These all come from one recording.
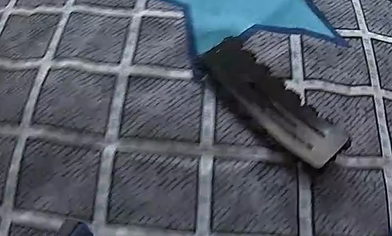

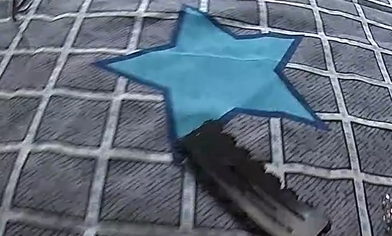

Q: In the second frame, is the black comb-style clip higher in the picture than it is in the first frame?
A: No
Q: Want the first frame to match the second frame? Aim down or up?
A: Up
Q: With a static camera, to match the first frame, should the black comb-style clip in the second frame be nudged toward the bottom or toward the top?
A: Toward the top
